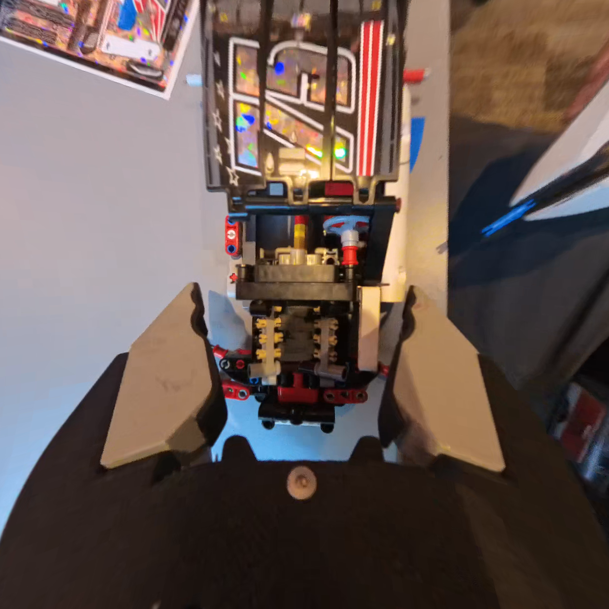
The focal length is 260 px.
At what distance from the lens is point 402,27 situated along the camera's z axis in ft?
0.30

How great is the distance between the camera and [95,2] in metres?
0.16

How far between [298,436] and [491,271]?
191 mm

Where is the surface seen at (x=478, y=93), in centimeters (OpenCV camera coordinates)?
(53.3, -64.6, 78.4)

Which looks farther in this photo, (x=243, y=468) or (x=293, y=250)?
(x=293, y=250)

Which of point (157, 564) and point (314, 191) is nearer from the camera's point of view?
point (157, 564)

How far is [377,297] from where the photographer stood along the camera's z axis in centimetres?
11.2

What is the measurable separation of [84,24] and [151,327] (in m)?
0.22

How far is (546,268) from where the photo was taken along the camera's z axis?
0.19m

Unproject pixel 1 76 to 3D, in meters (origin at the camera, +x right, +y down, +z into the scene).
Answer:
(-0.198, -0.149, 0.167)

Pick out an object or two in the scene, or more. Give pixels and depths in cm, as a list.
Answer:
- partly built lego car [301, 286]: 11.1 cm

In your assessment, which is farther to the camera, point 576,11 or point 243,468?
point 576,11

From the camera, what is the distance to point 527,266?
196 millimetres

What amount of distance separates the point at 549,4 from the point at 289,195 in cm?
131.6

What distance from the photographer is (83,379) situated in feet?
0.57

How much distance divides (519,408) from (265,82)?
13.0 cm

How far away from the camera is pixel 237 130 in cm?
9.3

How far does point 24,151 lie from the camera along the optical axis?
0.553 ft
